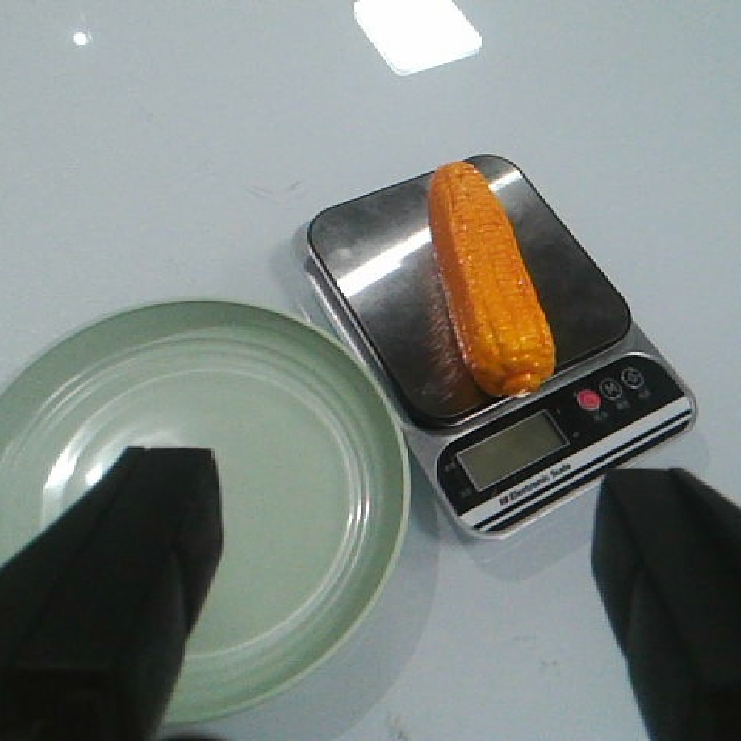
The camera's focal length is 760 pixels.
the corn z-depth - 34 centimetres.
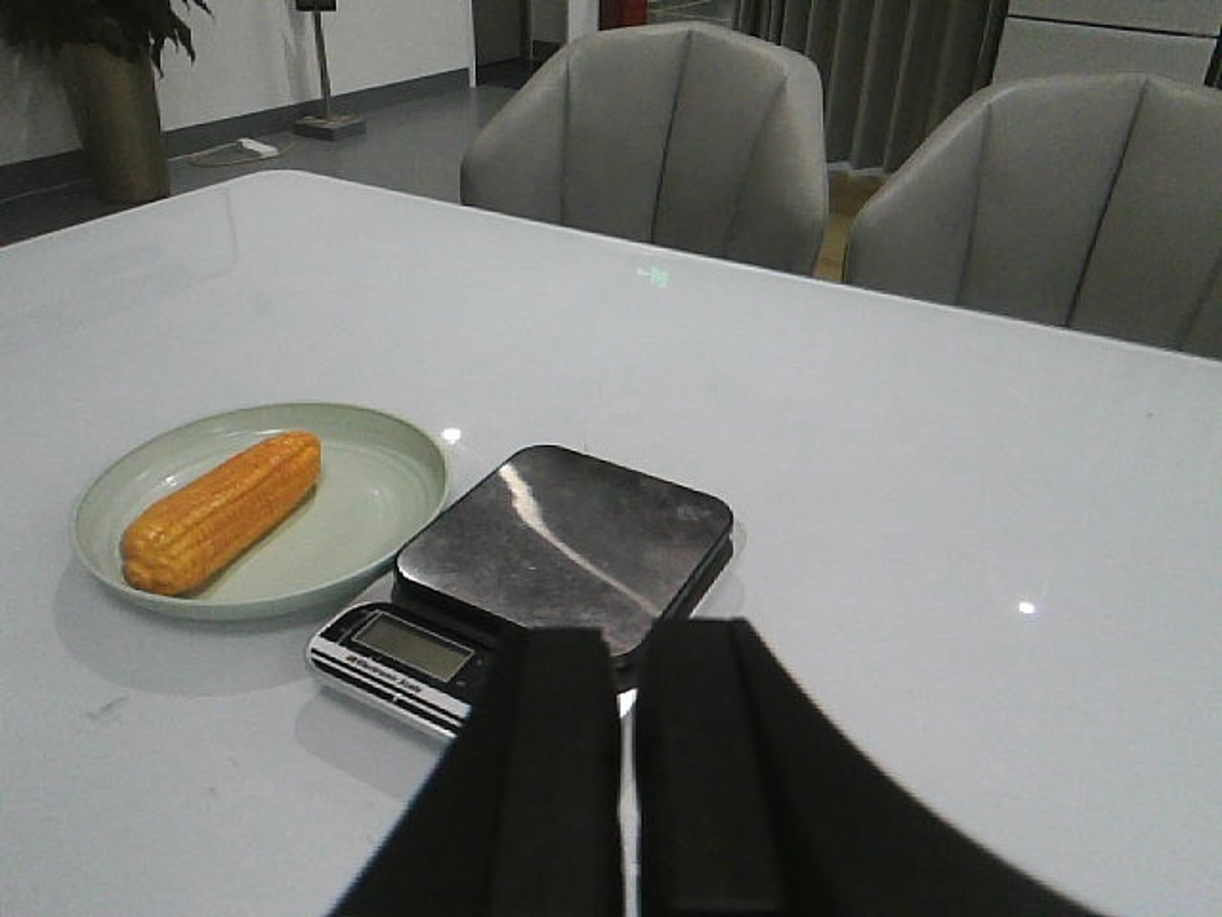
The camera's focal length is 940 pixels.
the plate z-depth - 57 centimetres.
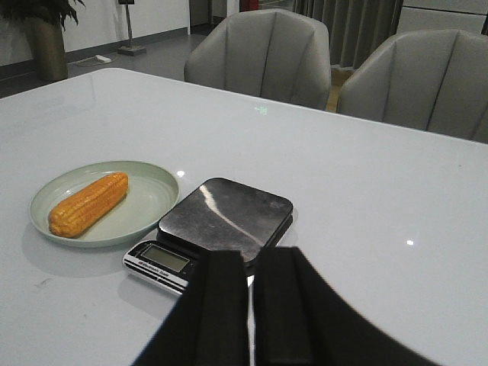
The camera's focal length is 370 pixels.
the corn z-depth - 47 centimetres.
